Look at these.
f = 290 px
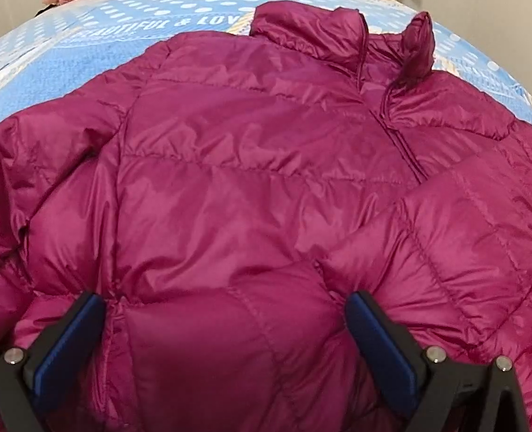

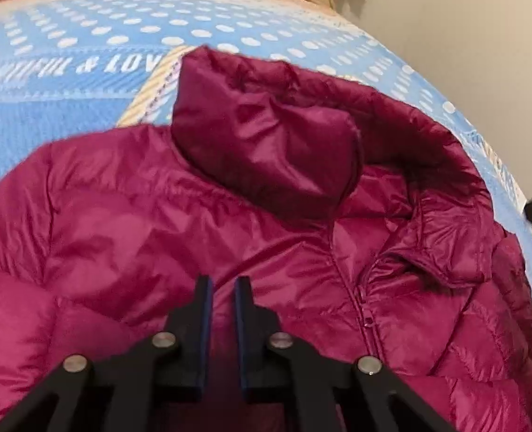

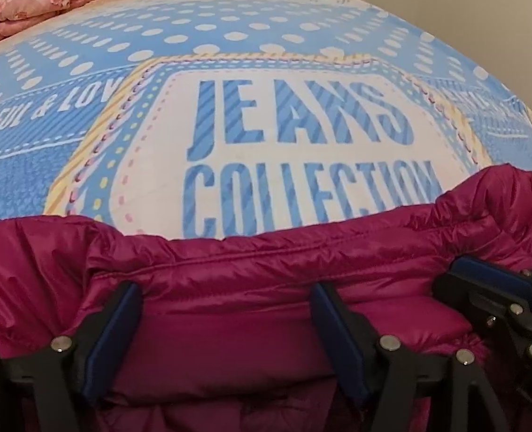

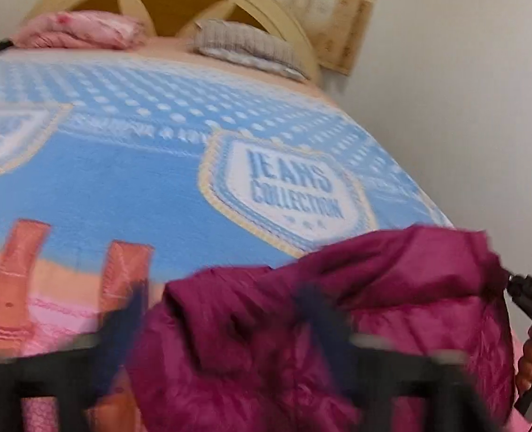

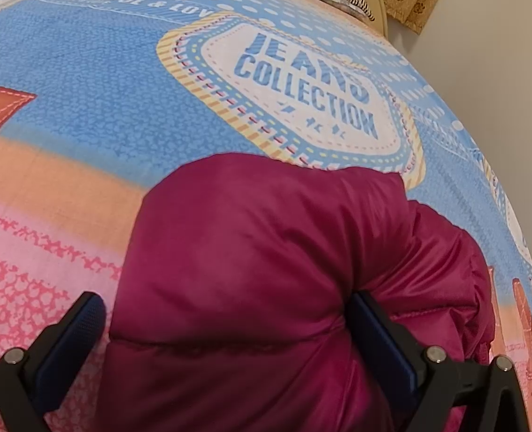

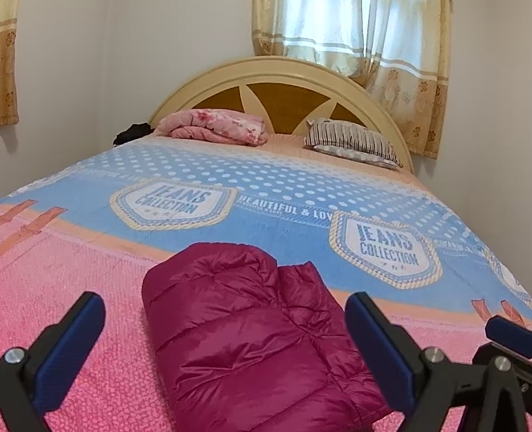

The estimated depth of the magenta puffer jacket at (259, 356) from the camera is 23 centimeters.
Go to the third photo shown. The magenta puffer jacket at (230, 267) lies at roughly 11 centimeters from the camera.
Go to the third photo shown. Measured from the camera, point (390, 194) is 16 centimeters away.
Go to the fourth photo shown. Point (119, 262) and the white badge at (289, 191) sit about 30 centimeters from each other.
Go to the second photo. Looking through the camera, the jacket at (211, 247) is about 13 centimeters away.
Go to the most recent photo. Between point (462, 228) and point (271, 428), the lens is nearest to point (271, 428).
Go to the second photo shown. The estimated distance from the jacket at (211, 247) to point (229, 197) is 3 centimeters.
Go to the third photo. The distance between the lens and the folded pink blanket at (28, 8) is 46 centimeters.
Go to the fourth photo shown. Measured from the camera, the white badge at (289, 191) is 48 centimeters away.
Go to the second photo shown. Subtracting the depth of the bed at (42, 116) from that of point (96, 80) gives 5 centimeters.
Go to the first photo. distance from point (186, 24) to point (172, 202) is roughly 32 centimeters
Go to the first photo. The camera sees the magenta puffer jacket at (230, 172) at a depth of 11 centimeters.
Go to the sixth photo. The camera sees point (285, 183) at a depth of 97 centimeters.
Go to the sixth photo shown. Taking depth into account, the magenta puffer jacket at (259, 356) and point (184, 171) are 80 centimeters apart.
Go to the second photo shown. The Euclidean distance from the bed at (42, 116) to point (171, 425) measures 24 centimeters.
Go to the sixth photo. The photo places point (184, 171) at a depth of 93 centimeters.
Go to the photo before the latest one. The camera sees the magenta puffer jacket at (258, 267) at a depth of 8 centimeters.
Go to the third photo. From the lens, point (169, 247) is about 12 centimeters away.
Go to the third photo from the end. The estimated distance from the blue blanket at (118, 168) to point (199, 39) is 109 centimeters.
